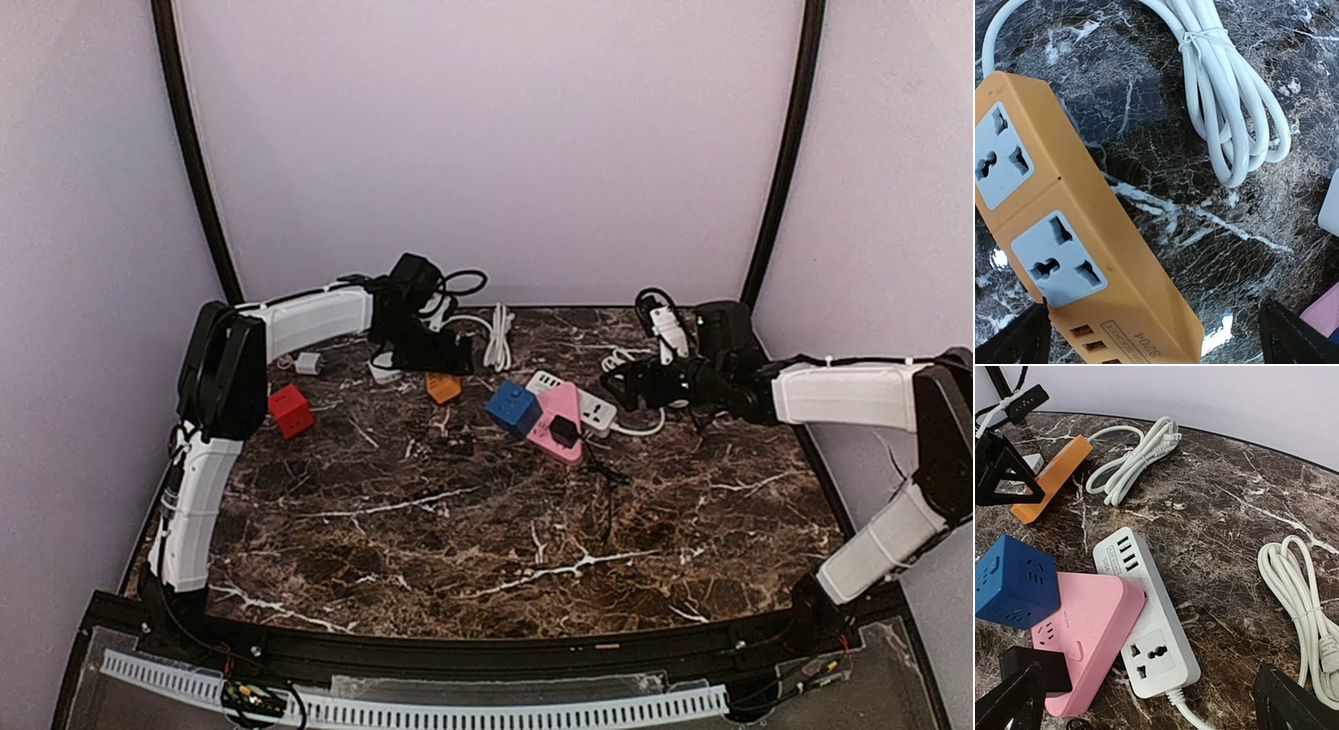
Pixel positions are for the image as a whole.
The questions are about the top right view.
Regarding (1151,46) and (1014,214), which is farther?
(1151,46)

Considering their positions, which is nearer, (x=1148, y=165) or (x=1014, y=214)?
(x=1014, y=214)

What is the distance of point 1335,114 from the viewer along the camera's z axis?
187mm

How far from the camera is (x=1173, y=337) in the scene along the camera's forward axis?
0.287 feet

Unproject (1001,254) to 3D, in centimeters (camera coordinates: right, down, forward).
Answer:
(-8.5, 4.0, 12.1)

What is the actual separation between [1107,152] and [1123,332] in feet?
0.298

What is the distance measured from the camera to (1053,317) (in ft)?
0.302

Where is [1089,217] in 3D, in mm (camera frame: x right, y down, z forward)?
(-23, 12, 85)

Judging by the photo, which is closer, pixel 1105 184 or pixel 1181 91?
pixel 1105 184

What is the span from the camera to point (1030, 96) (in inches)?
3.60

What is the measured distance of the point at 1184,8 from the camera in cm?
12.2

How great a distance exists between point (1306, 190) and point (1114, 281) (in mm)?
153

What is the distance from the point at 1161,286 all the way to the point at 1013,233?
64mm

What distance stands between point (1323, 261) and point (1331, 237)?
20 mm

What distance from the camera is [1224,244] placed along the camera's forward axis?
150mm

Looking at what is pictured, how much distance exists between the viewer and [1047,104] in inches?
3.93

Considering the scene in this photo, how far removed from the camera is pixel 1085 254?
0.085 metres

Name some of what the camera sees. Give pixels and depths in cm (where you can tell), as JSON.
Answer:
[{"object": "bundled white cable", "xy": [1226, 99]}, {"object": "orange power strip", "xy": [1061, 228], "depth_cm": 8.9}]
